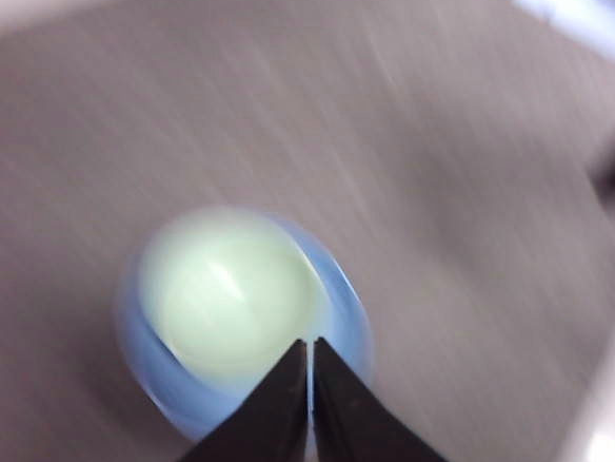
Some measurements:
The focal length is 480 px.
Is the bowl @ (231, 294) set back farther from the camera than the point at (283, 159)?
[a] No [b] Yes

a

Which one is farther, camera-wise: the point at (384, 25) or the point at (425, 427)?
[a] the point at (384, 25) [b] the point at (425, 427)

a

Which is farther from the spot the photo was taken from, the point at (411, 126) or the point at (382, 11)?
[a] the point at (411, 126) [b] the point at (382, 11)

b

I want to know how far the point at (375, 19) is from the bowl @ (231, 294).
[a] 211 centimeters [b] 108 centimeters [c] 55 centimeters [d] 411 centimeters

c

